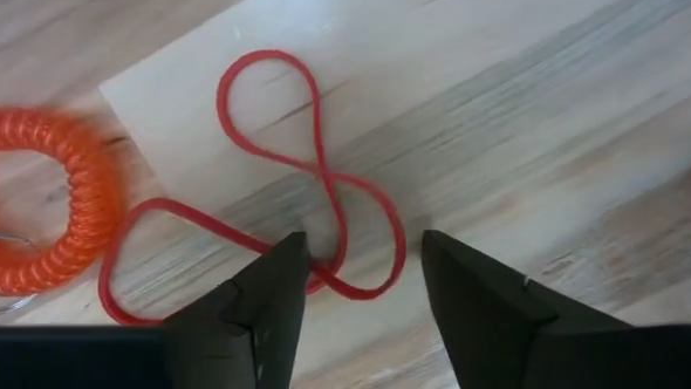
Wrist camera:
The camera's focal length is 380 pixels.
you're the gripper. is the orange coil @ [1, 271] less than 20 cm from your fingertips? yes
